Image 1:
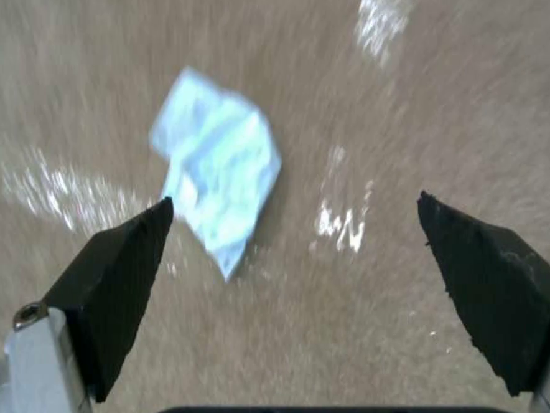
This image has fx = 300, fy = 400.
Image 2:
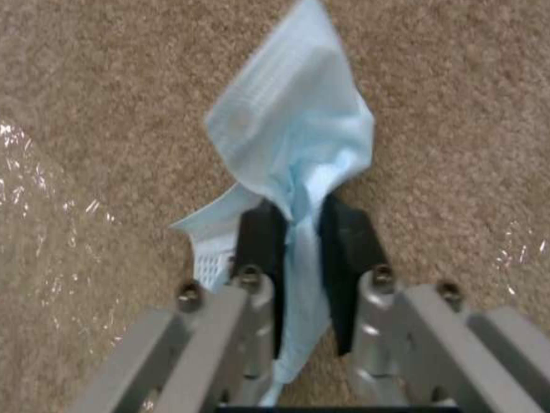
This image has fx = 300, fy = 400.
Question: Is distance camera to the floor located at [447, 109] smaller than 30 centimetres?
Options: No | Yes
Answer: Yes

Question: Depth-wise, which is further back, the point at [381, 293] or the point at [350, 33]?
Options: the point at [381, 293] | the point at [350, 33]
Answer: the point at [350, 33]

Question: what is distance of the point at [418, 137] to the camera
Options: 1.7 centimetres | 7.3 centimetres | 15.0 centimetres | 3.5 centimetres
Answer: 15.0 centimetres

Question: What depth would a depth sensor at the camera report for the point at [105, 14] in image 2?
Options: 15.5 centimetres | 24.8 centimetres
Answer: 15.5 centimetres

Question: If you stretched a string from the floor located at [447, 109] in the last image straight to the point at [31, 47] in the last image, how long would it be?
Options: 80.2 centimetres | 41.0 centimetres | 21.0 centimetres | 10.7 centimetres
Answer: 21.0 centimetres

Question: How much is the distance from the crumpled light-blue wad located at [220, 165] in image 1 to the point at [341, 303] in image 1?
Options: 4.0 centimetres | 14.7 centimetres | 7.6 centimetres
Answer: 14.7 centimetres

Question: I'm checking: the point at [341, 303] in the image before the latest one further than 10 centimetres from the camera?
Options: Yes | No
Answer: Yes

